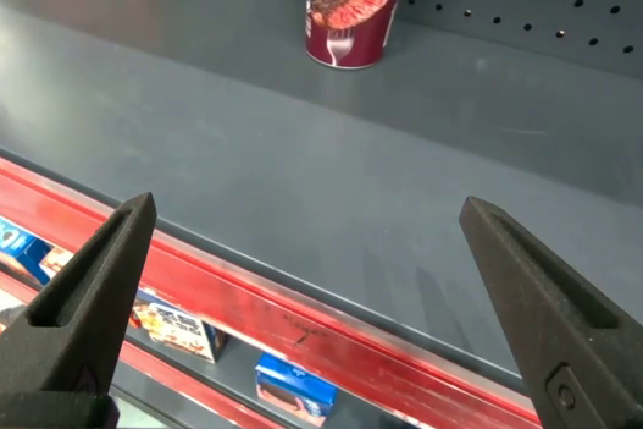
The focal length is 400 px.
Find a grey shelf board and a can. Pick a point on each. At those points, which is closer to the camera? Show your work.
Grey shelf board: at (310, 165), depth ≈ 27.6 cm
Can: at (348, 23), depth ≈ 31.4 cm
Comparison: 27.6 < 31.4
Closer: grey shelf board
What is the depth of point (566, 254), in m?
0.242
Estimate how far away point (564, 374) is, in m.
0.078
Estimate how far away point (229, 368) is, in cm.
56.8
